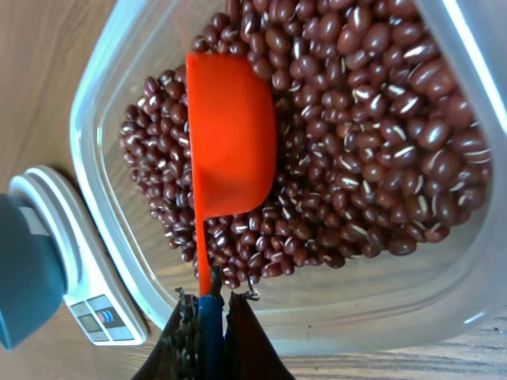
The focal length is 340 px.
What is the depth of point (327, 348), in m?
0.189
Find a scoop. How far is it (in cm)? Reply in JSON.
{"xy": [231, 112], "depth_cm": 10.7}
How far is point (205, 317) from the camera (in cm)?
7.6
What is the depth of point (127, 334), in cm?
34.5
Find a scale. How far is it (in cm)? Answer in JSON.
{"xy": [97, 300], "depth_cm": 35.7}
